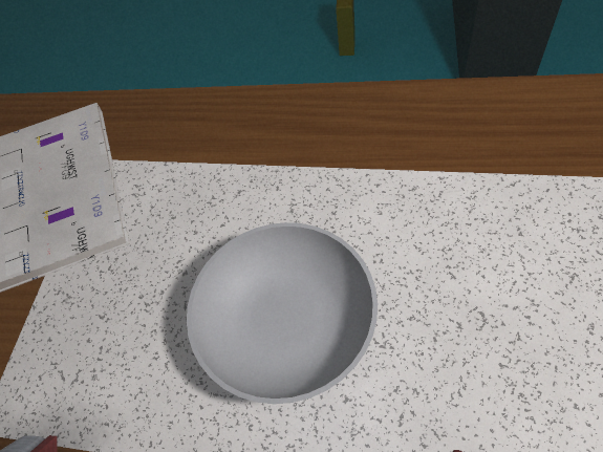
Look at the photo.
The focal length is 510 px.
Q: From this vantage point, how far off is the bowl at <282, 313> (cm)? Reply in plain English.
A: The z-distance from the camera to the bowl at <282, 313> is 34.4 centimetres.
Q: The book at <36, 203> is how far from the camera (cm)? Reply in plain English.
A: Seen from the camera, the book at <36, 203> lies at a depth of 41.0 centimetres.
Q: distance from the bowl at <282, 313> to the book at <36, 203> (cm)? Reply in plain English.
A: Between the bowl at <282, 313> and the book at <36, 203>, the distance is 22.6 centimetres.
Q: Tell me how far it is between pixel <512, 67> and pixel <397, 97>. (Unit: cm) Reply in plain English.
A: The actual distance between pixel <512, 67> and pixel <397, 97> is close to 132.4 centimetres.
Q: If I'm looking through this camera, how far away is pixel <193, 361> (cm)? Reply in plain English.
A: The camera sees pixel <193, 361> at a depth of 33.8 centimetres.
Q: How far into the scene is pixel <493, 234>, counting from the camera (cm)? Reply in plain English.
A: The distance between the camera and pixel <493, 234> comes out to 36.0 centimetres.
